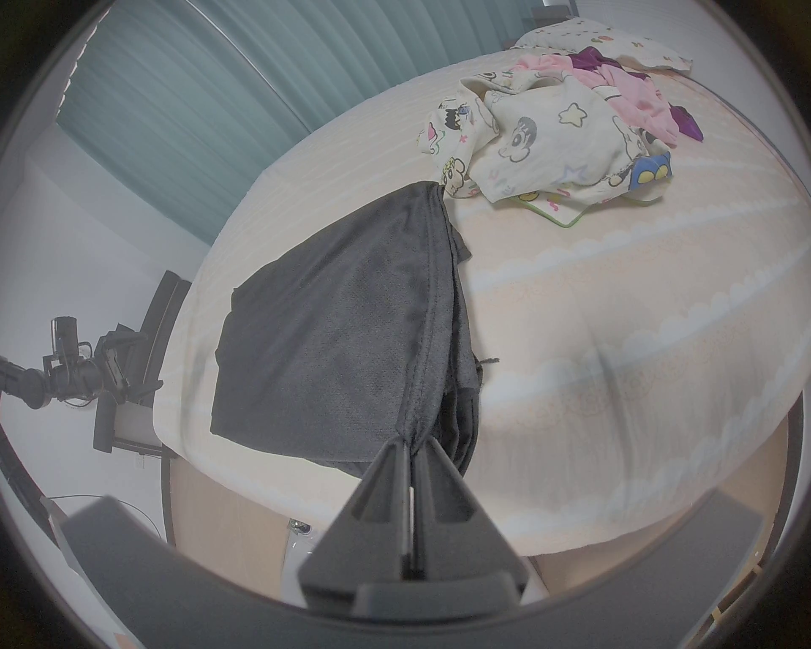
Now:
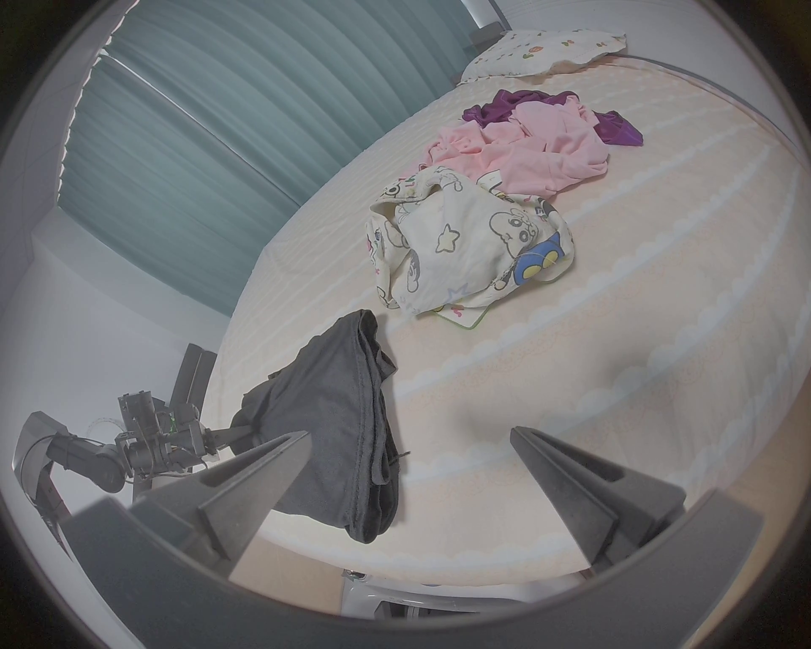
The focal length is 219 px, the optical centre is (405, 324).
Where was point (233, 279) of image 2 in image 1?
[224, 205]
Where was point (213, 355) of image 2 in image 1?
[189, 282]
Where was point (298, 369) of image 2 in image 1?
[315, 254]
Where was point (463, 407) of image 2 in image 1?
[573, 304]
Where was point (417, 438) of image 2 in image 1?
[509, 341]
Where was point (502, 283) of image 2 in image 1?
[618, 179]
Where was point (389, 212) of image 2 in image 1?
[480, 93]
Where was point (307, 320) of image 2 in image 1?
[324, 218]
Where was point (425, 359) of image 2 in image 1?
[512, 248]
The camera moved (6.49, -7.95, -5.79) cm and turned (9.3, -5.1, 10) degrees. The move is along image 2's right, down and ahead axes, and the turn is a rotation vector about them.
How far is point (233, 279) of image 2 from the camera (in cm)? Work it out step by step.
In image 1: (224, 205)
Lens distortion: too large to triangulate
Estimated depth ~ 178.1 cm
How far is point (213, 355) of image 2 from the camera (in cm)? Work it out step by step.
In image 1: (189, 282)
Lens distortion: too large to triangulate
Estimated depth ~ 177.8 cm
